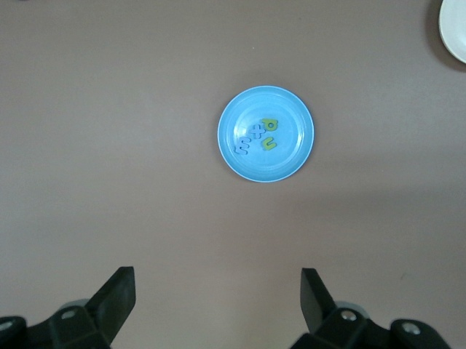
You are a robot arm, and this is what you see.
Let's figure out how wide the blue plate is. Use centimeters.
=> 20.0 centimeters.
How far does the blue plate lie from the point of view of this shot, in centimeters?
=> 61.0 centimeters.
